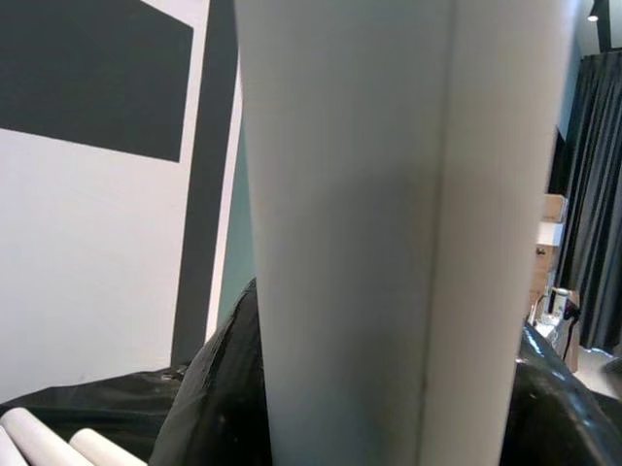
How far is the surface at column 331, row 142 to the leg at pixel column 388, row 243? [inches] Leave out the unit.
0.6

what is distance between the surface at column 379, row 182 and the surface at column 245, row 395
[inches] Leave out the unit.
1.4

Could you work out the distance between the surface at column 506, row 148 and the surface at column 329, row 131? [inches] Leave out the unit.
0.9

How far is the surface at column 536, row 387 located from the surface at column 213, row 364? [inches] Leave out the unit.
2.0

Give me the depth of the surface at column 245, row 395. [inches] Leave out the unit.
2.3

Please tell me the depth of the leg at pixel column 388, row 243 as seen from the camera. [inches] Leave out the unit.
2.2

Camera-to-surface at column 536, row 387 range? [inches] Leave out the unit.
2.5

